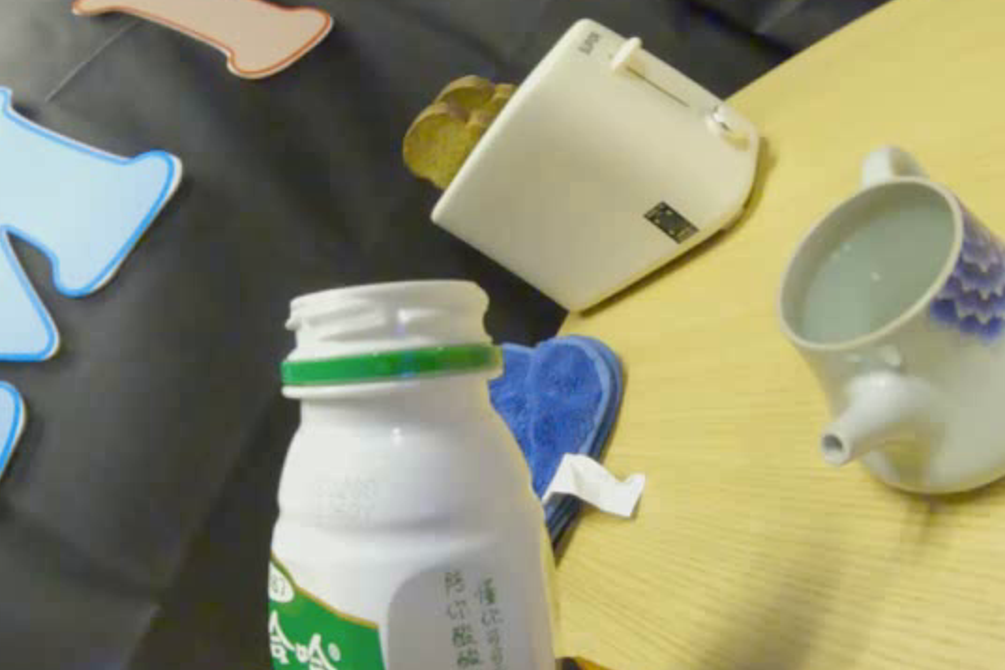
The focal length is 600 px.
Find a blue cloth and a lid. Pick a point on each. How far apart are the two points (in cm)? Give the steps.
Blue cloth: at (557, 385), depth ~ 34.9 cm
Lid: at (398, 329), depth ~ 9.1 cm
Gap across the image ~ 8.4 cm
Depth gap = 34.9 - 9.1 = 25.8 cm
Distance = sqrt(gap across the image**2 + depth gap**2) = sqrt(8.4**2 + 25.8**2) = 27.1 cm
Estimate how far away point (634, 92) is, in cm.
27.0
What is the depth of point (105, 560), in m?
0.402
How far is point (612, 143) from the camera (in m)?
0.286
